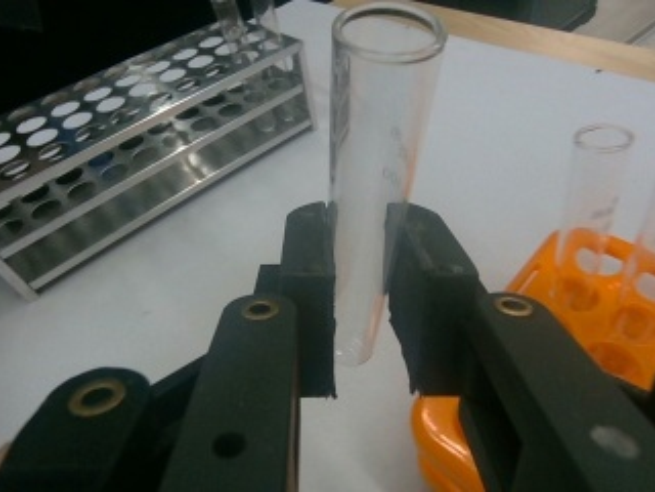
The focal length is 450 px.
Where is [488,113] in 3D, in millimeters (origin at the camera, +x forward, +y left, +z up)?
(350, -127, 104)

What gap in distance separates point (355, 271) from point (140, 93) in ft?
0.90

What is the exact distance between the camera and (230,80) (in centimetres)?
29.8

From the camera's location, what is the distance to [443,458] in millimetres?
142

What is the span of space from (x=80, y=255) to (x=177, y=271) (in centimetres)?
6.7

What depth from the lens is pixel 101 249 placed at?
30.0 centimetres

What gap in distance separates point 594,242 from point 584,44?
0.39 metres

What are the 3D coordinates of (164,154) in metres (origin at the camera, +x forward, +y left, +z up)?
(0.297, 0.109, 0.061)

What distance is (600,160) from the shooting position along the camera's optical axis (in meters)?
0.13

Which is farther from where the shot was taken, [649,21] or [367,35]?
[649,21]

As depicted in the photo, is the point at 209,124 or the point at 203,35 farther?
the point at 203,35

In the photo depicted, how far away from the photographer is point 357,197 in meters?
0.07

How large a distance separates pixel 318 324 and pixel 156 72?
306mm

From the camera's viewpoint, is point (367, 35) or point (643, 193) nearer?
point (367, 35)

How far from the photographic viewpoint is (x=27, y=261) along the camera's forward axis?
27.3 centimetres

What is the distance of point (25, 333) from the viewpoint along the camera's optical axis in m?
0.26

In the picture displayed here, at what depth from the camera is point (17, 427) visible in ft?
0.73

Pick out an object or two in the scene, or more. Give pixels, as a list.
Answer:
- clear glass test tube (381, 124)
